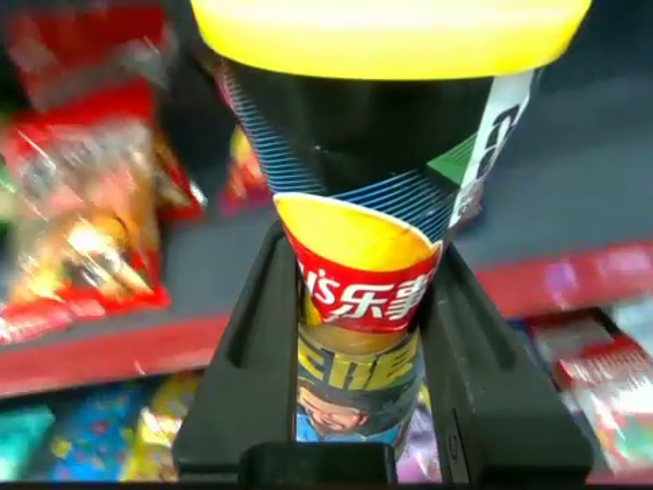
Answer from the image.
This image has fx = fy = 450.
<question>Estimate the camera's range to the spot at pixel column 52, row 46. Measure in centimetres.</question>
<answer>Approximately 53.0cm</answer>
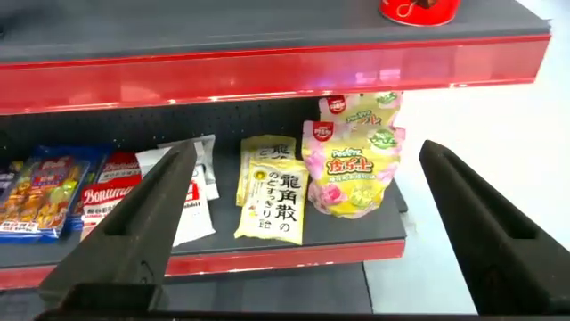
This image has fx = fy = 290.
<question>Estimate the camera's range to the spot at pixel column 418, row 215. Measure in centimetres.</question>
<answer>Approximately 120.0cm</answer>
